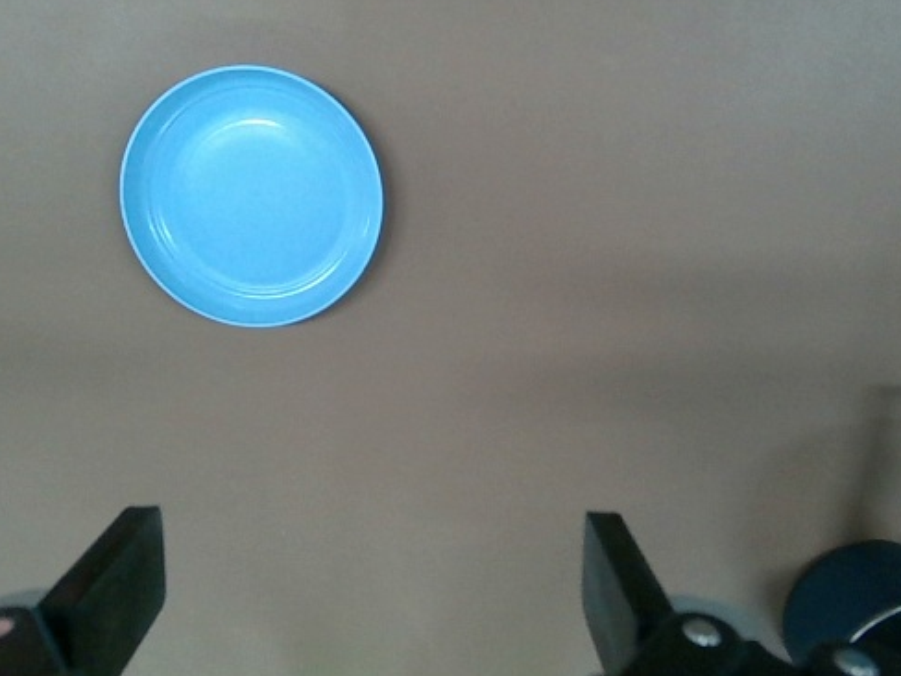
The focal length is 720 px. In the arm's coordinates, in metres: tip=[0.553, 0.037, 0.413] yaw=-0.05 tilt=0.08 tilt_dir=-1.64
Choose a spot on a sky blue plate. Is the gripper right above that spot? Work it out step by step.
Sky blue plate: pixel (252, 193)
Going straight down, the gripper lands at: (409, 244)
Offset right in the image ≈ -0.120 m
Offset up in the image ≈ 0.043 m
Image right, in the arm's axes = (cos(yaw), sin(yaw)) = (cos(-0.05), sin(-0.05)) = (0.999, -0.050)
Image up, in the arm's axes = (-sin(yaw), cos(yaw)) = (0.050, 0.999)
Move = offset right × image right + offset up × image up = -0.120 × (0.999, -0.050) + 0.043 × (0.050, 0.999) = (-0.118, 0.049) m
New position = tip + move = (0.553, 0.037) + (-0.118, 0.049) = (0.435, 0.086) m
Distance to move = √((-0.118)² + 0.049²) = 0.128 m
Lined up (within 0.02 m)? 0.128 ≥ 0.02, so no
